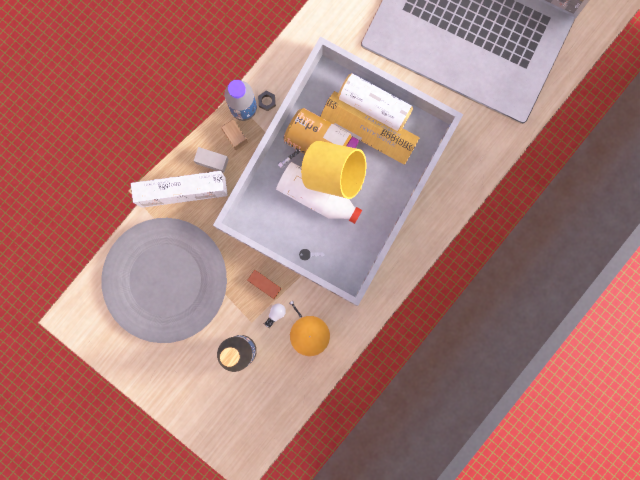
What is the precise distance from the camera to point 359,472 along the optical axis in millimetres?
1887

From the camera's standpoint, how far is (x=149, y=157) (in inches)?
99.36

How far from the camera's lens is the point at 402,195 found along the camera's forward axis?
5.698 feet

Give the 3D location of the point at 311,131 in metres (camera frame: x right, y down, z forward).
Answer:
(-0.015, -0.198, 1.669)

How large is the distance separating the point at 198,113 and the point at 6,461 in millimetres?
1075

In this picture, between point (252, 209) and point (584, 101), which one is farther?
point (584, 101)

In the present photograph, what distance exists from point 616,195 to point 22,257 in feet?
5.29

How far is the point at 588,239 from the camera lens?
1545 millimetres

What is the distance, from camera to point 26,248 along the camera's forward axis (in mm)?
2503

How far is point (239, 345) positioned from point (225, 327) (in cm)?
17.3

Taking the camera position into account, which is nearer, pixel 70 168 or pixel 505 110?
pixel 505 110

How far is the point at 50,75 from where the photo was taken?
253.9 centimetres

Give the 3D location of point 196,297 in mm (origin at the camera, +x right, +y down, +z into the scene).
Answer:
(-232, 108, 1718)

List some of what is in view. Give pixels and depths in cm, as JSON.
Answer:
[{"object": "can", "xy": [375, 102], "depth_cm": 166.5}, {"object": "block", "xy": [211, 159], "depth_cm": 170.8}]

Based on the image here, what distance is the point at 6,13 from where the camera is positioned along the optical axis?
2552mm

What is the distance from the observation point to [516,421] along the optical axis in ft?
8.12

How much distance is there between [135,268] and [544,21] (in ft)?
2.99
